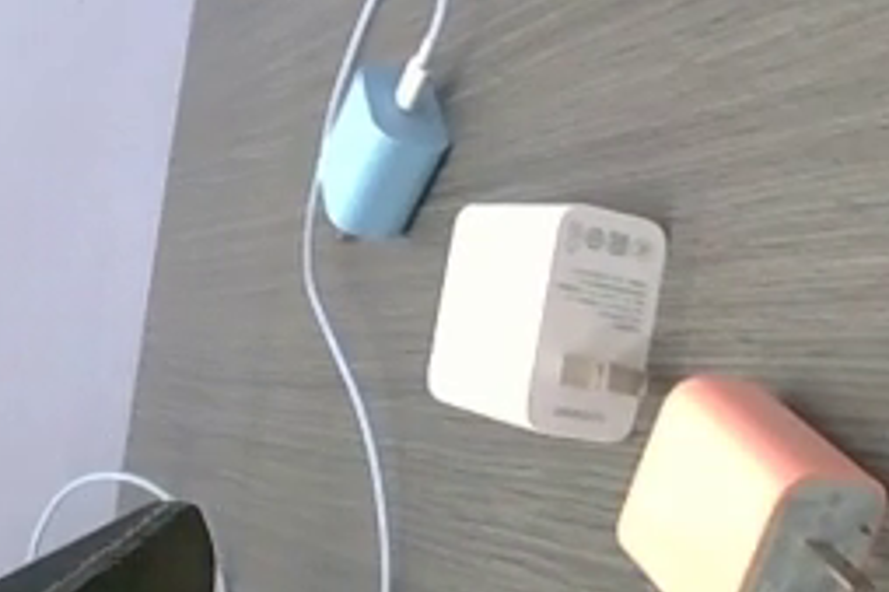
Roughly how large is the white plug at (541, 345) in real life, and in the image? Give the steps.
Physical span ≈ 5.2 cm
Endpoints: (529, 428), (563, 203)
Span in pixels = √((563 - 529)² + (428 - 203)²) = 228 px
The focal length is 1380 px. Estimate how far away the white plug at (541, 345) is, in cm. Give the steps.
Depth = focal length × physical span / span in pixels = 1380 × 5.2 / 228 = 31.5 cm
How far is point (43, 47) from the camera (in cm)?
78.9
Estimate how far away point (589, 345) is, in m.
0.32
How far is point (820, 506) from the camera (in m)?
0.25
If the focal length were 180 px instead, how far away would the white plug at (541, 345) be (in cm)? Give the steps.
Depth = focal length × physical span / span in pixels = 180 × 5.2 / 228 = 4.1 cm
